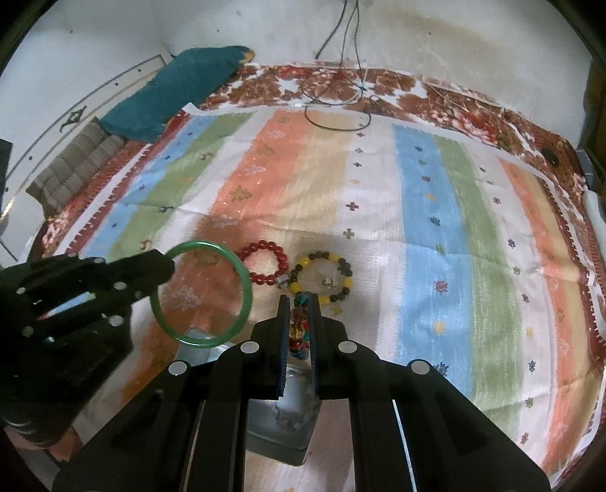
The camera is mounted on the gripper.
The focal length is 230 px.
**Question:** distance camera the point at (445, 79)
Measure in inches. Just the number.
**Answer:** 23.3

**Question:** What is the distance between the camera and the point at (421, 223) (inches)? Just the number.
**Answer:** 13.1

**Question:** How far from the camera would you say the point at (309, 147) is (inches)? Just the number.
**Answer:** 17.9

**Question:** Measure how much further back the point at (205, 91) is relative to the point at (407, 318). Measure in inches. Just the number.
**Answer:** 15.5

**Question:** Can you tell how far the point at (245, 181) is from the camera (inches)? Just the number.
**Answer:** 15.9

